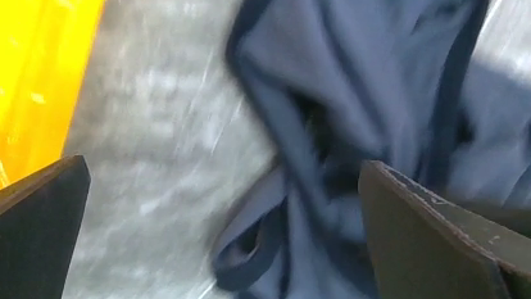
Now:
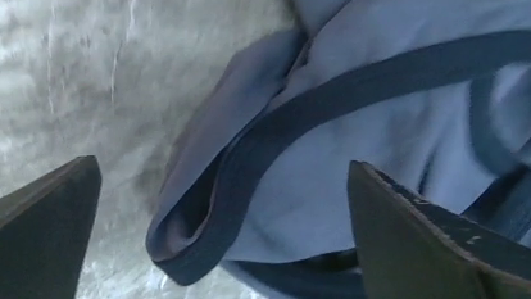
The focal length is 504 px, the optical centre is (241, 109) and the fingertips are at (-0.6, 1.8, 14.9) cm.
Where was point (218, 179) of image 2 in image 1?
[264, 228]
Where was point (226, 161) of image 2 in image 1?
[265, 218]
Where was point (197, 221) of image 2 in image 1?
[250, 248]
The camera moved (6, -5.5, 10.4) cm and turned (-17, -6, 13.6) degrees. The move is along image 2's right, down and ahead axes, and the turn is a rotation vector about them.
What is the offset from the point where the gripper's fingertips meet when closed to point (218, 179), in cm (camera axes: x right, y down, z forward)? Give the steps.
Match in image 1: (264, 228)
Lens distortion: small
With the camera's turn undone = (264, 228) rotated by (17, 6, -13.6) degrees = (326, 63)
Shift in y = 63 - 179 = -116 px
Pixels from centre = 63 - 109 = -46 px
Depth = (focal length · move down - pixels from centre · move ahead) / shift = (504 · (-5.5) - (-46) · 10.4) / (-116) = (-2772 - (-478.4)) / (-116) = -2293.6 / (-116) = 19.8 cm
Right of the camera = (x - centre x) · depth / focal length = (218 - 241) · 19.8 / 504 = -0.9 cm
Down from the camera = (y - centre y) · depth / focal length = (179 - 109) · 19.8 / 504 = 2.8 cm
From the fingertips = (right, down, depth) - fingertips = (-0.9, 2.8, 19.8) - (-0.6, 1.8, 14.9) = (-0.3, 1.0, 4.9) cm
Between the fingers? no
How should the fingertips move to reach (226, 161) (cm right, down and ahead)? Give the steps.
Match in image 1: (265, 218)
Lens distortion: small
With the camera's turn undone = (265, 218) rotated by (17, 6, -13.6) degrees = (325, 53)
Shift in y = 53 - 161 = -108 px
Pixels from centre = 53 - 109 = -56 px
Depth = (focal length · move down - pixels from centre · move ahead) / shift = (504 · (-5.5) - (-56) · 10.4) / (-108) = (-2772 - (-582.4)) / (-108) = -2189.6 / (-108) = 20.3 cm
Right of the camera = (x - centre x) · depth / focal length = (226 - 241) · 20.3 / 504 = -0.6 cm
Down from the camera = (y - centre y) · depth / focal length = (161 - 109) · 20.3 / 504 = 2.1 cm
From the fingertips = (right, down, depth) - fingertips = (-0.6, 2.1, 20.3) - (-0.6, 1.8, 14.9) = (0.0, 0.3, 5.4) cm
Between the fingers? no
